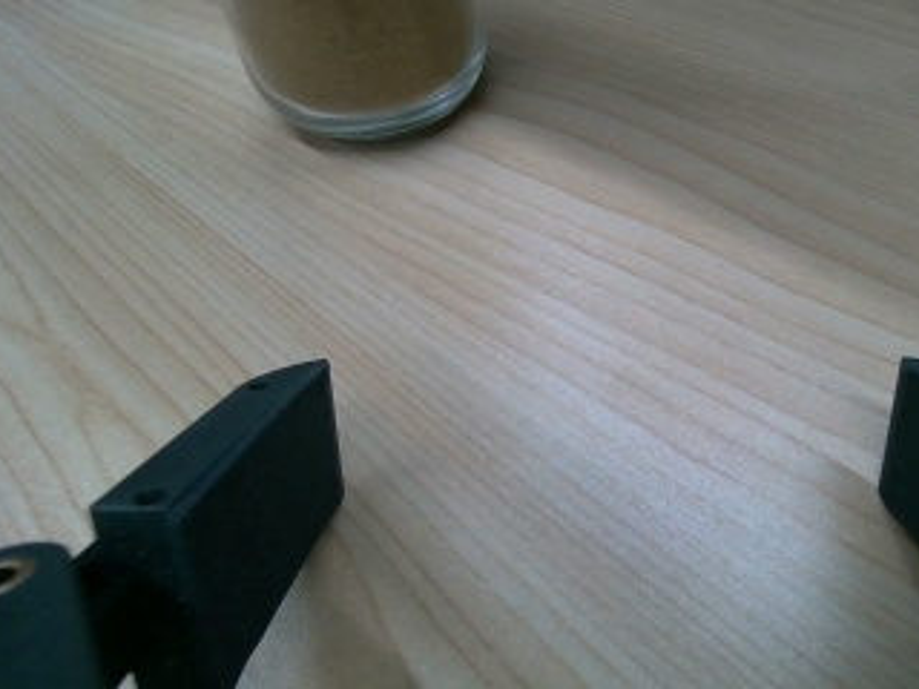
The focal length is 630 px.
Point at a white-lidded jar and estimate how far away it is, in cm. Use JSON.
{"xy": [360, 67], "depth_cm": 18.6}
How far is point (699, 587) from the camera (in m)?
0.122
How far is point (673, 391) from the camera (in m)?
0.151
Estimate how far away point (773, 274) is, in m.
0.176
